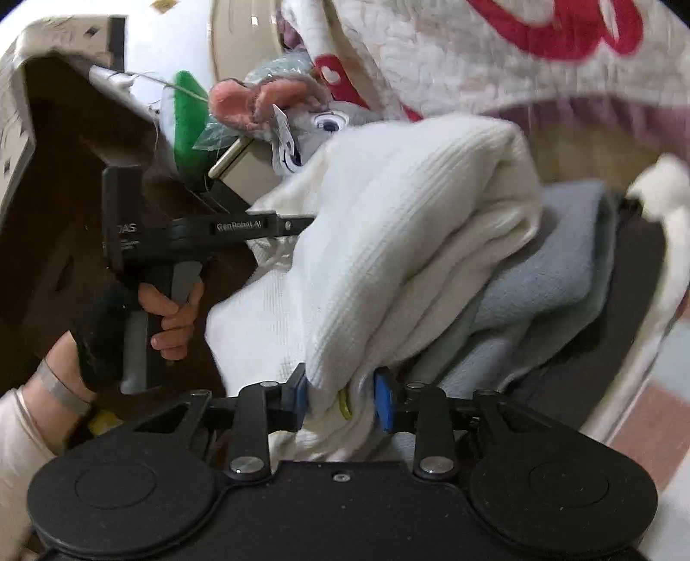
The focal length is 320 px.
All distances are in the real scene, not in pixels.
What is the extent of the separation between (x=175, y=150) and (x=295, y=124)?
246 millimetres

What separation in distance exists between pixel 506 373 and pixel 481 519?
0.432 feet

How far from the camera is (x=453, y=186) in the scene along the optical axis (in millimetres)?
106

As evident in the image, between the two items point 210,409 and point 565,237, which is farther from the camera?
point 565,237

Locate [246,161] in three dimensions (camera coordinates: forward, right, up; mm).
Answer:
(579, -189, 268)

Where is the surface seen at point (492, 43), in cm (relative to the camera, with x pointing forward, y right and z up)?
(25.7, 17.9, 29.8)

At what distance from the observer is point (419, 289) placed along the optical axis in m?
0.116

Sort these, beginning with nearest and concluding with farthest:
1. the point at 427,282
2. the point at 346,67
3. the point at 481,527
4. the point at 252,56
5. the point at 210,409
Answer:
the point at 481,527, the point at 210,409, the point at 427,282, the point at 346,67, the point at 252,56

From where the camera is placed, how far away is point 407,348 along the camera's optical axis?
0.124m

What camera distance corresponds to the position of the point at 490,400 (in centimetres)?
8.1

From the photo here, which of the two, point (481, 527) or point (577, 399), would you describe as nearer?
point (481, 527)

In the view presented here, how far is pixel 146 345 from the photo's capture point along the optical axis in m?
0.211

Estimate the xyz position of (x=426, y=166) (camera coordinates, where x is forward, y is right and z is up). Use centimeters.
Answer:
(10.8, 3.1, 4.7)

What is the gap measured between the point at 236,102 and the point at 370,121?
0.239 metres

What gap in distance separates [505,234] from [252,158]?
57.1 centimetres

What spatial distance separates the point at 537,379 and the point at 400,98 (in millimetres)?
410

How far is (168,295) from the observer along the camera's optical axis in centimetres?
21.8

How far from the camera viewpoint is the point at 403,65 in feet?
1.163

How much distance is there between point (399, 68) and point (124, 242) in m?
0.403

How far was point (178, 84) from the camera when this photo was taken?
47.0 cm

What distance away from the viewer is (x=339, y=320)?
0.113m

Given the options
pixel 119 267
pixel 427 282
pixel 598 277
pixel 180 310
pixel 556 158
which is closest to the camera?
pixel 427 282

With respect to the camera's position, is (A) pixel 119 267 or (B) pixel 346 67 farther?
(B) pixel 346 67
